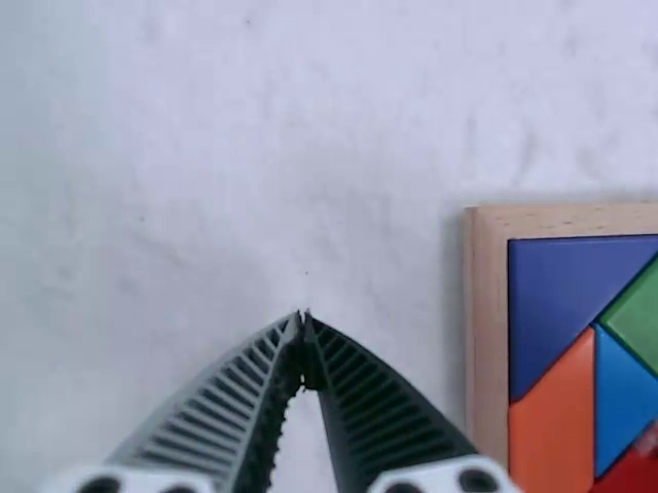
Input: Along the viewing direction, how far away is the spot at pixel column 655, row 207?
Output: 13.5 cm
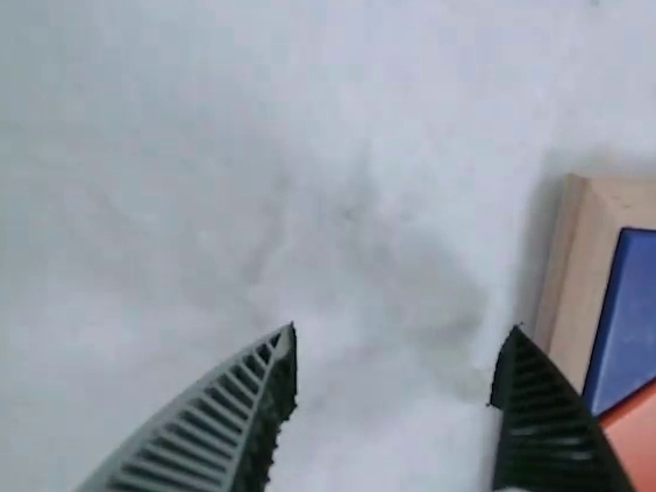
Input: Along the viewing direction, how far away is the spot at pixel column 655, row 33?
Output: 10.5 cm
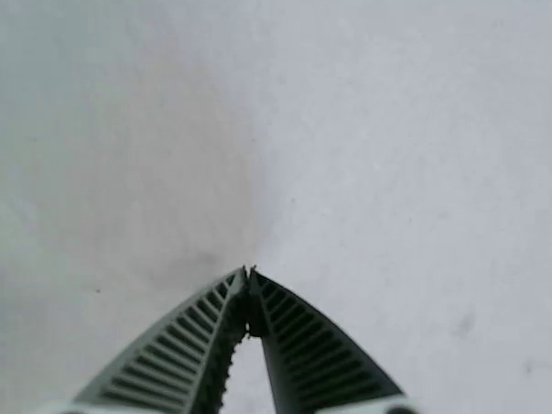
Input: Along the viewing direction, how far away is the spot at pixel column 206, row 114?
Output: 12.2 cm
